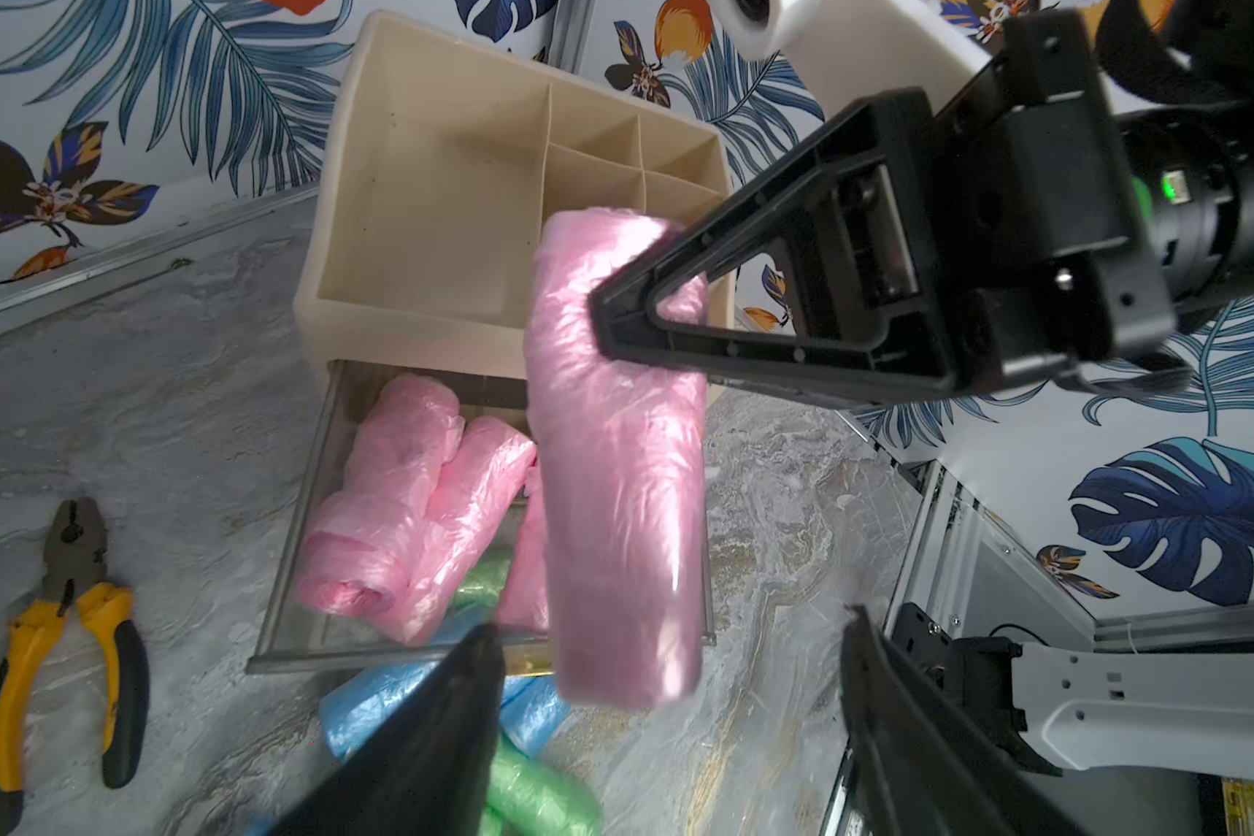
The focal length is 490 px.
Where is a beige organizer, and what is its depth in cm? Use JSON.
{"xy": [476, 140], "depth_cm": 29.3}
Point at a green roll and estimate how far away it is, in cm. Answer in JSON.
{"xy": [539, 797], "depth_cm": 32.1}
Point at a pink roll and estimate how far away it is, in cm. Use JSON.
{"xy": [480, 481], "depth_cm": 24.7}
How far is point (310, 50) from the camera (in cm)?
45.0
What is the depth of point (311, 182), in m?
0.523
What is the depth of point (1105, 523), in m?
0.588
